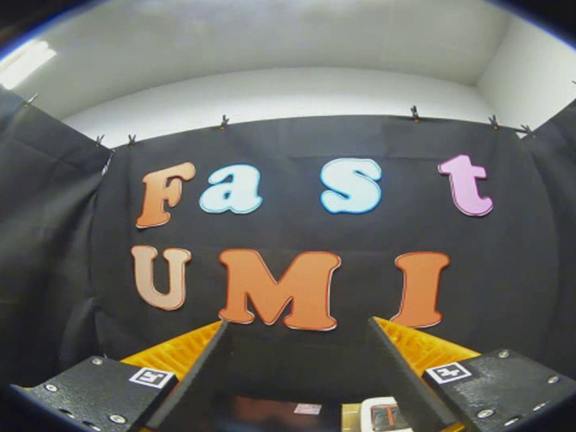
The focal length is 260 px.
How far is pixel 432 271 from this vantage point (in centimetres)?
66.5

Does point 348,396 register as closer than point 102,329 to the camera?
Yes

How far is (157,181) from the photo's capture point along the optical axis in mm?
907

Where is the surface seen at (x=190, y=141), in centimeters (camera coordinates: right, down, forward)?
(-36.9, -32.6, 91.0)

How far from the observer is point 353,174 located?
77.3cm

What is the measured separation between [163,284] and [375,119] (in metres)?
0.984

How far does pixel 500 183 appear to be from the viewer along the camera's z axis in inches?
26.93

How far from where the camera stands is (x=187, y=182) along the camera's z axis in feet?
2.869

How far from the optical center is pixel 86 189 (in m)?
0.914

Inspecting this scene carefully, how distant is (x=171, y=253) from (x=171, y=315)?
0.254 m

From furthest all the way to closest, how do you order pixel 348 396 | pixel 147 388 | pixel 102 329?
pixel 102 329 > pixel 348 396 > pixel 147 388

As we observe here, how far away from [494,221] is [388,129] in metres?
0.503

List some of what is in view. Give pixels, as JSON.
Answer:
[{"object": "toaster oven", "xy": [267, 430]}]

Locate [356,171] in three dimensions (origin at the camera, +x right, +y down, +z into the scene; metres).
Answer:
(0.207, -0.160, 0.775)

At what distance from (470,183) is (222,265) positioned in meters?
0.859

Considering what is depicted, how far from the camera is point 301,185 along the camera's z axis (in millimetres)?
793

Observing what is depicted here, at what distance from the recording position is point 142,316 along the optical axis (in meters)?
0.828

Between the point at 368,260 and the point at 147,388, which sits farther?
the point at 368,260
